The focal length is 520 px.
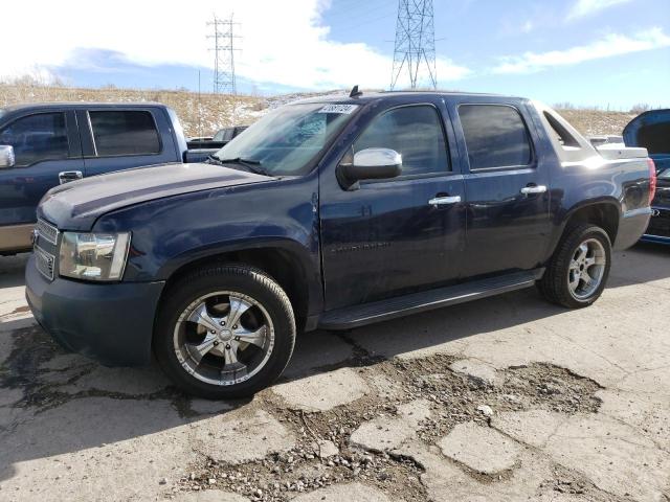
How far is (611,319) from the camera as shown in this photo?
454 cm

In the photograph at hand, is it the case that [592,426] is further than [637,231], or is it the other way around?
[637,231]

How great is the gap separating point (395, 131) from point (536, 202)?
4.56 feet

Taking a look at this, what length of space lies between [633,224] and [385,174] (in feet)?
10.1

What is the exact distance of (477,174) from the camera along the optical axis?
12.8 ft

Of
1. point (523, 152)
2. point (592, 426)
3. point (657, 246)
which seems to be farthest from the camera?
point (657, 246)

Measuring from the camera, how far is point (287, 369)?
3.52 metres

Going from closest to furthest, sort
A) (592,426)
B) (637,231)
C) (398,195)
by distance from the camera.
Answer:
1. (592,426)
2. (398,195)
3. (637,231)

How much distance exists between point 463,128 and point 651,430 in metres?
2.31

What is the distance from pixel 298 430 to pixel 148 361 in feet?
3.05

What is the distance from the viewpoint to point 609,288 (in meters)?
5.51

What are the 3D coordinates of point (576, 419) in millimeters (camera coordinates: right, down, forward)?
(1372, 961, 2965)

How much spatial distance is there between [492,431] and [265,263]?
1653 mm

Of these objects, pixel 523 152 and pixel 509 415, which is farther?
pixel 523 152

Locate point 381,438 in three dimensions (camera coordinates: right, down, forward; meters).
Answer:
(0.25, 0.99, 2.74)

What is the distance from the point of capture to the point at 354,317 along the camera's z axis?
3408 mm

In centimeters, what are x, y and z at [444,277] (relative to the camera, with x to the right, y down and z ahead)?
(80, 20, 383)

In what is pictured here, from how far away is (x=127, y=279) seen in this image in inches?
108

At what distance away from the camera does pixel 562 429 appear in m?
2.87

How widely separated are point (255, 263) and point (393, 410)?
48.0 inches

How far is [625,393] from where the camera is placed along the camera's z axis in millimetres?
3268

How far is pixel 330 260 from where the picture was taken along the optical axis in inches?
129

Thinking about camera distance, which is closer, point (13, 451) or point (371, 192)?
point (13, 451)
